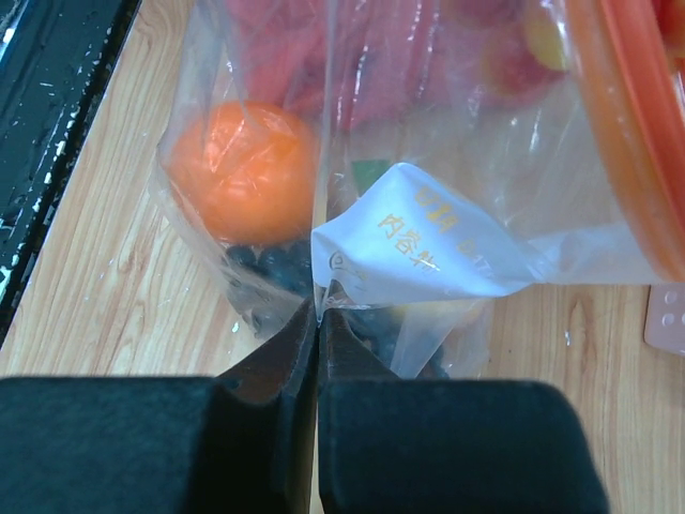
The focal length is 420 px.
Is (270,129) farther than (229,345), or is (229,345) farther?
(229,345)

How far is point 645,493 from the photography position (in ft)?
0.846

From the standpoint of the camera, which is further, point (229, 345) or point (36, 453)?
point (229, 345)

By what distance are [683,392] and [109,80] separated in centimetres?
45.4

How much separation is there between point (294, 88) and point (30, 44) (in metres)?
0.255

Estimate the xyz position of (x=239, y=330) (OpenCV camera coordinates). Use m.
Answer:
(-0.064, 0.049, 0.267)

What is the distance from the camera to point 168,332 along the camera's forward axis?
0.264 m

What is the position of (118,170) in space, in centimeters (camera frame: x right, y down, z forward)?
(-15.3, -5.8, 28.6)

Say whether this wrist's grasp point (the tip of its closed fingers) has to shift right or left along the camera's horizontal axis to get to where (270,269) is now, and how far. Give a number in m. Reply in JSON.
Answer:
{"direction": "left", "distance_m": 0.019}

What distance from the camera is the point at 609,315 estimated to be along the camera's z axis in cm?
28.1

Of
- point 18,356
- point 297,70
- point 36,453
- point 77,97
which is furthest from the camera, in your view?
point 77,97

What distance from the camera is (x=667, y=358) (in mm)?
276

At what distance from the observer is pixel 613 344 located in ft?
0.907

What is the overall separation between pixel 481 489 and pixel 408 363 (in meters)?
0.128

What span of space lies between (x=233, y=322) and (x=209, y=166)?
0.152 metres

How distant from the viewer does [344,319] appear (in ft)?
0.399

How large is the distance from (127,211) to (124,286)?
0.168 ft

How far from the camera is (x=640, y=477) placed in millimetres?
260

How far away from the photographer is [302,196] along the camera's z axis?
150mm

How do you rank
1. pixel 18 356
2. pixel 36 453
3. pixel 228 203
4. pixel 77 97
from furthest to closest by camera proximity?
pixel 77 97 > pixel 18 356 > pixel 228 203 > pixel 36 453

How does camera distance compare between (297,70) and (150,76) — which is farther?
(150,76)

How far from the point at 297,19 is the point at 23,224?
0.230m

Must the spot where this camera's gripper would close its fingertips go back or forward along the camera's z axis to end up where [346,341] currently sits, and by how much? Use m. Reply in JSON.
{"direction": "back", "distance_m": 0.047}

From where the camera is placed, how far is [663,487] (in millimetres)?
259

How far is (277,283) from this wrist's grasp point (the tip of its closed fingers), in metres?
0.018

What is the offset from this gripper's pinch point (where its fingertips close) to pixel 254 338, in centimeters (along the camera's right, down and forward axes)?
(-4.8, 3.5, 11.7)

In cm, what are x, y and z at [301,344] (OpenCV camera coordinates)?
(-0.9, 2.1, 9.9)
